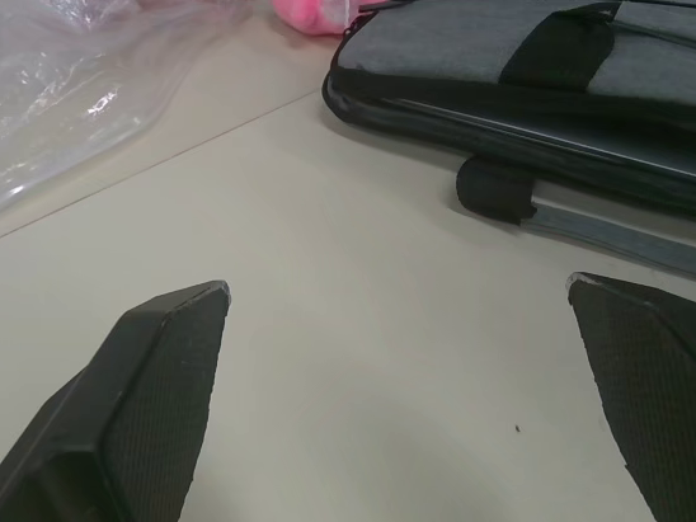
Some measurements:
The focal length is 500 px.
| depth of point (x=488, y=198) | 0.23 m |
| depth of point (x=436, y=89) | 0.24 m |
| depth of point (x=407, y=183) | 0.26 m |
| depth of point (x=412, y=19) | 0.28 m |
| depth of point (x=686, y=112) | 0.20 m |
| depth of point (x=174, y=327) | 0.07 m |
